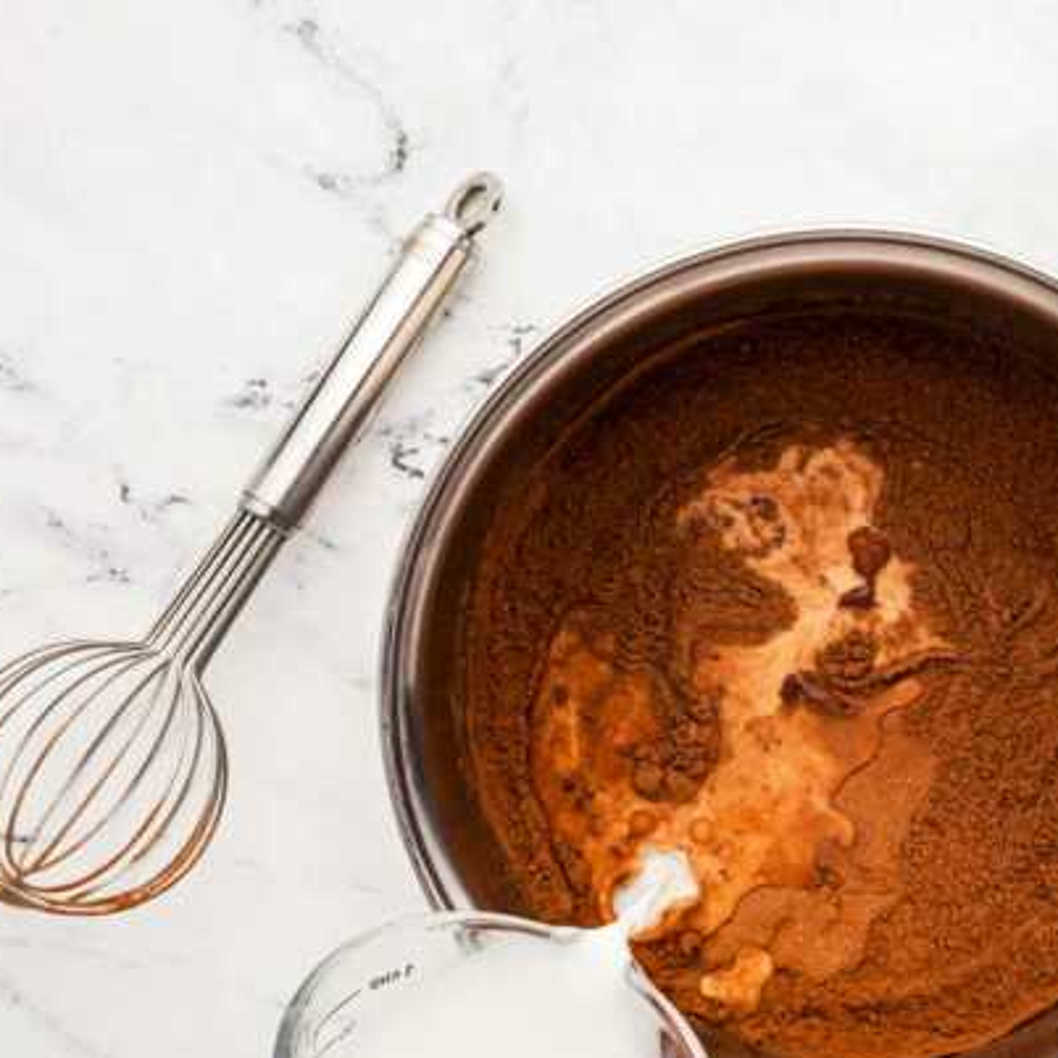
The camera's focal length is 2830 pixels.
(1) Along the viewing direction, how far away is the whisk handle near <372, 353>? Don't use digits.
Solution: Sixty-five centimetres
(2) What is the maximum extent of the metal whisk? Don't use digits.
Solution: Twenty-one centimetres
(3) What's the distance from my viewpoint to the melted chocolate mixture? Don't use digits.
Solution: Sixty-five centimetres
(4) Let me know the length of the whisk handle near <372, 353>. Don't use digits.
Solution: Nine centimetres
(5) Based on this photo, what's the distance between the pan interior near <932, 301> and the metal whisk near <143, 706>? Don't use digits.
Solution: Twenty-one centimetres
